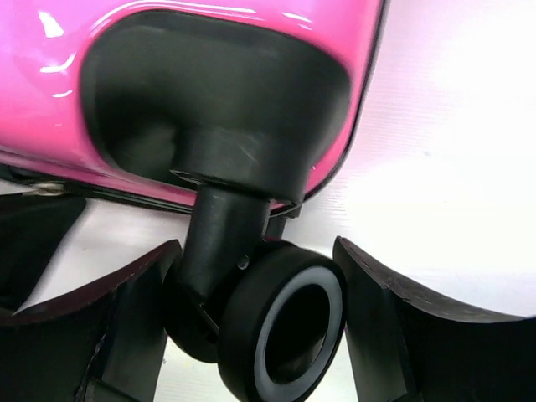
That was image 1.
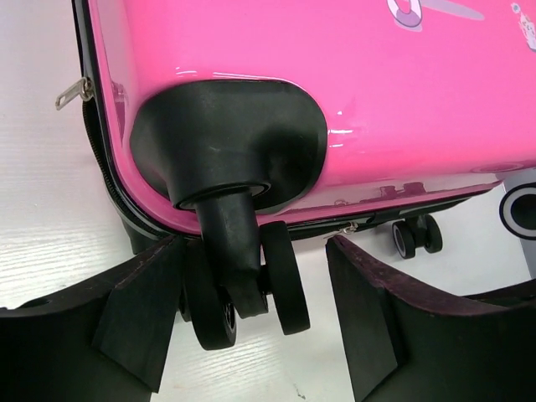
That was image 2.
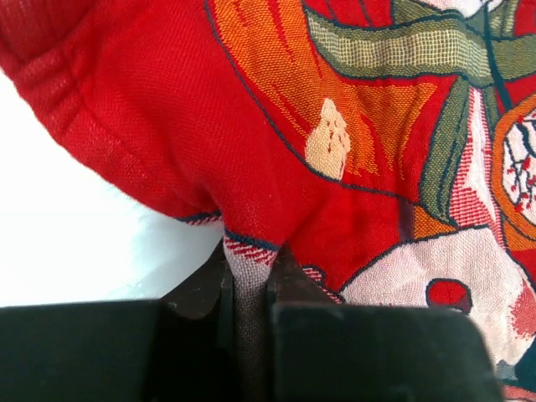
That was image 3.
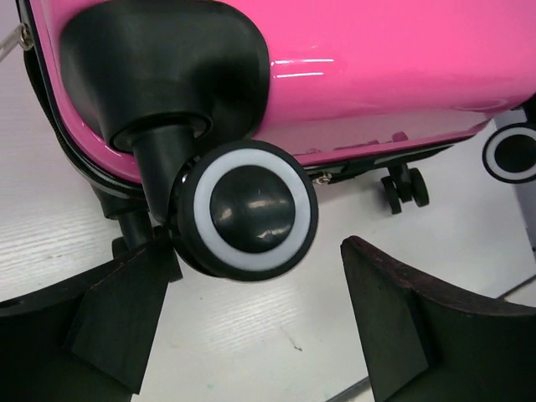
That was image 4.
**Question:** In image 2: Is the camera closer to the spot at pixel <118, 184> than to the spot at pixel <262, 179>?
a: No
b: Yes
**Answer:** a

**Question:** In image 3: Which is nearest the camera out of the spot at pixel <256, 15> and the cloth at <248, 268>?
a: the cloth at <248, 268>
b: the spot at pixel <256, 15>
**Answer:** a

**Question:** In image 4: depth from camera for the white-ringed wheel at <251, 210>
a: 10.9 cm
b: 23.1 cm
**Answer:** a

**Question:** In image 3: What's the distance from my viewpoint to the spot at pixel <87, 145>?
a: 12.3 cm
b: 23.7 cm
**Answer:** a

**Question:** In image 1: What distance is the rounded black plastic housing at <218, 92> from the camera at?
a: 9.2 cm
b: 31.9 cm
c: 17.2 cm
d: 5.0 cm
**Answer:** a

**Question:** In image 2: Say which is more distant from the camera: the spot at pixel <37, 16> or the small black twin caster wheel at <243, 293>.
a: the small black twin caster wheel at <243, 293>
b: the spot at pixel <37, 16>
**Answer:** b

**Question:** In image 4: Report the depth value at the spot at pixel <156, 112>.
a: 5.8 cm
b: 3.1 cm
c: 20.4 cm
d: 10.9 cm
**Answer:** d

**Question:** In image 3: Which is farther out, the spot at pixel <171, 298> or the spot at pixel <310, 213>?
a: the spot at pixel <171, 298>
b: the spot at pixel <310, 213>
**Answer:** b

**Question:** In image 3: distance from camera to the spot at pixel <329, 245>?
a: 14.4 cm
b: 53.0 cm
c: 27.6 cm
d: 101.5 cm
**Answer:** a

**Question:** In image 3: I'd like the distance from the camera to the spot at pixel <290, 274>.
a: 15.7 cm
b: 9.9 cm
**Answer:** b

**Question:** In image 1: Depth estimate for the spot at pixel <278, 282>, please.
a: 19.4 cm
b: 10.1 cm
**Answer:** b

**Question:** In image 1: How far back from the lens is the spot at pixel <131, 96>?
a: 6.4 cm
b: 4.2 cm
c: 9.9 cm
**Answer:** c

